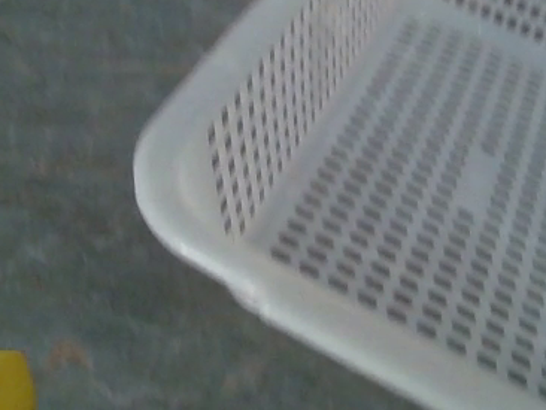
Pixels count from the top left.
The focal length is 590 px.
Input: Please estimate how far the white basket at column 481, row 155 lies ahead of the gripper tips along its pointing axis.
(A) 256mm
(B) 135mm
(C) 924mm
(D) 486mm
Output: (A)
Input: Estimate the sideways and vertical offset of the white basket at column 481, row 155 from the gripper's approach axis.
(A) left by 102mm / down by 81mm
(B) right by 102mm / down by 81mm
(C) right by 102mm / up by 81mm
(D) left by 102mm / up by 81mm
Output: (B)
